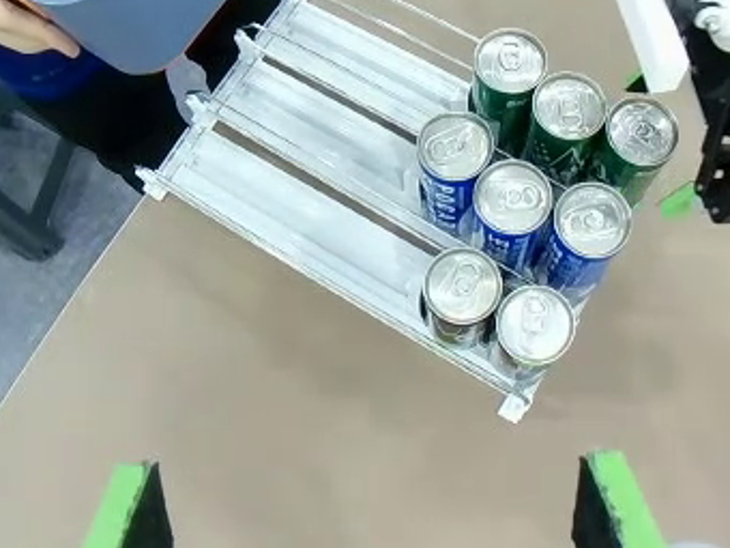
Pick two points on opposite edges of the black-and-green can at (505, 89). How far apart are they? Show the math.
Real span ≈ 4.2 cm
Edge pixels: (473, 80), (531, 97)
Apparent span = √((531 − 473)² + (97 − 80)²) = 60 px
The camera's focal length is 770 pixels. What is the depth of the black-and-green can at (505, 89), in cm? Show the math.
Depth = focal length × real span / apparent span = 770 × 4.2 / 60 = 53.9 cm
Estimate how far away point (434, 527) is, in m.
0.575
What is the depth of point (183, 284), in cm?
65.2
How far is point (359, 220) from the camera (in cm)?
64.6
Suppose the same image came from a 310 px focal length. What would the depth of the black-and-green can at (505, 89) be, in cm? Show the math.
Depth = focal length × real span / apparent span = 310 × 4.2 / 60 = 21.7 cm
